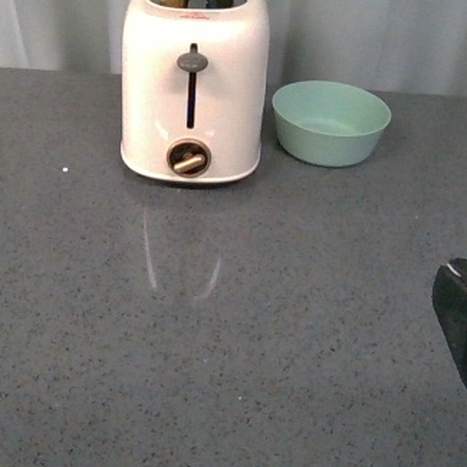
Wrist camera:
Give me the fingertip distance to the cream toaster. Report lengths in metres. Reply in plain English.
Around 0.356m, I'd say.
